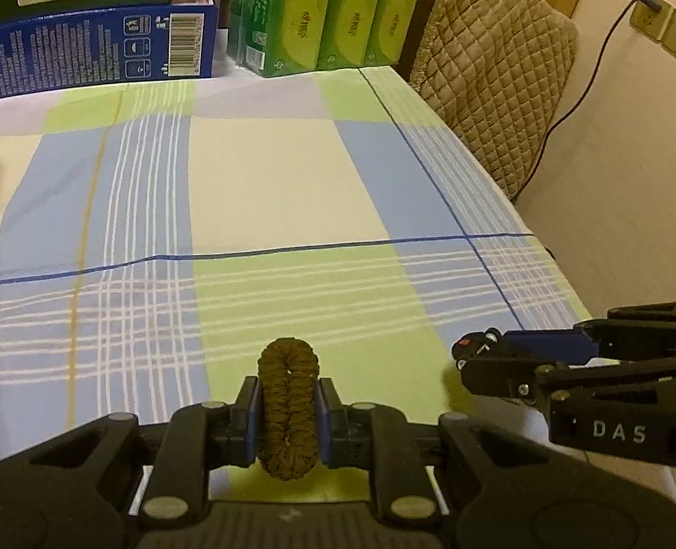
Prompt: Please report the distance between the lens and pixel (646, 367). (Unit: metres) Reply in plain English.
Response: The distance between the lens and pixel (646, 367) is 0.123 meters.

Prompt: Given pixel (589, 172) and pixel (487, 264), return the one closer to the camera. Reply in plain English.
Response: Checking pixel (589, 172) against pixel (487, 264), the one with less depth is pixel (487, 264).

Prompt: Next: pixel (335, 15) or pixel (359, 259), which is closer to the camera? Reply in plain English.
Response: Measured from the camera, the closer of pixel (335, 15) and pixel (359, 259) is pixel (359, 259).

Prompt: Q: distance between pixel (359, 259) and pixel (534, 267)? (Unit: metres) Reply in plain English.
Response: The distance from pixel (359, 259) to pixel (534, 267) is 0.168 meters.

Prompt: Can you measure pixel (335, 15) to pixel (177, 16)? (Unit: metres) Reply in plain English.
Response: A string stretched from pixel (335, 15) to pixel (177, 16) would measure 0.193 meters.

